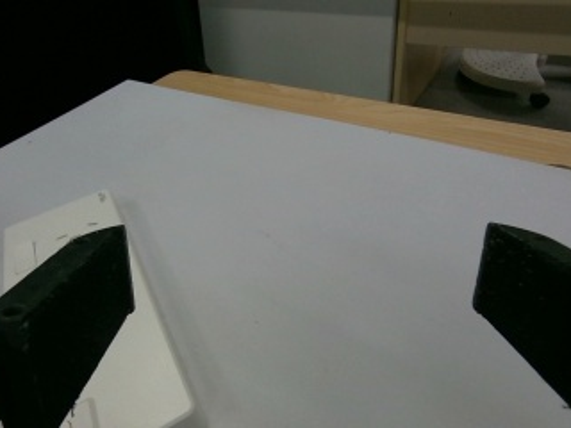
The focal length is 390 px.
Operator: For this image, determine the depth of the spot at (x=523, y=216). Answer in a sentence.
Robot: It's about 11.0 in away.
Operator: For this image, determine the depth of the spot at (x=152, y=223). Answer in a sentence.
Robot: It's about 12.4 in away.
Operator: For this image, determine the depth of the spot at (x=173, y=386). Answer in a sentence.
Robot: It's about 7.3 in away.
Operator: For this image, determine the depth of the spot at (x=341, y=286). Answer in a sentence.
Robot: It's about 9.9 in away.
